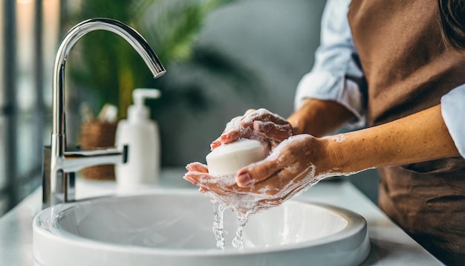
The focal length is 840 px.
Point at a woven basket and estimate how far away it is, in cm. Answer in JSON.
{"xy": [98, 140], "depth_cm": 157.1}
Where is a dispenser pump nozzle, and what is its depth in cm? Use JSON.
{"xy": [140, 102], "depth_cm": 150.4}
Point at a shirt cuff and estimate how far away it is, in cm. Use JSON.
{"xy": [332, 93], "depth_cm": 132.8}
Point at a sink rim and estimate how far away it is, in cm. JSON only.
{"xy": [214, 252], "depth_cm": 93.5}
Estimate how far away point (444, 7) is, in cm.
107.0
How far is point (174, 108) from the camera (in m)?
1.74
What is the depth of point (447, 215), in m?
1.12
